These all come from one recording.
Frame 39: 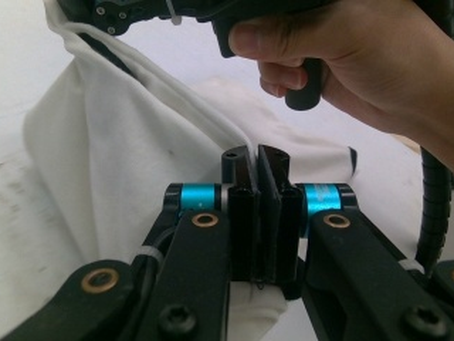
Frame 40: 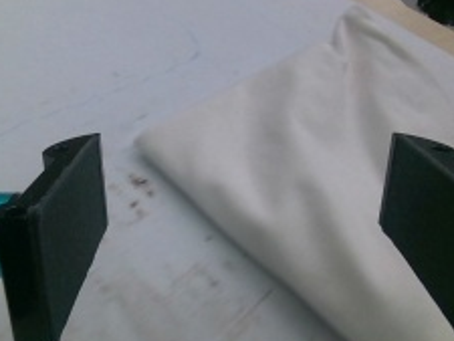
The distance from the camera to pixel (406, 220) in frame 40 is 10.3 cm.
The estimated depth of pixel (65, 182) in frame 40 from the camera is 8.3 cm.
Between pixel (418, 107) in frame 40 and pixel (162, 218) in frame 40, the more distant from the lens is pixel (418, 107) in frame 40.
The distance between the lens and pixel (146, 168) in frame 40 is 20.9 cm.
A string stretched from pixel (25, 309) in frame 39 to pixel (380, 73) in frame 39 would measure 21.1 cm.
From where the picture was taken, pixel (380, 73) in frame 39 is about 14.8 cm away.
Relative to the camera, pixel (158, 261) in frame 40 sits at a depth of 17.6 cm.
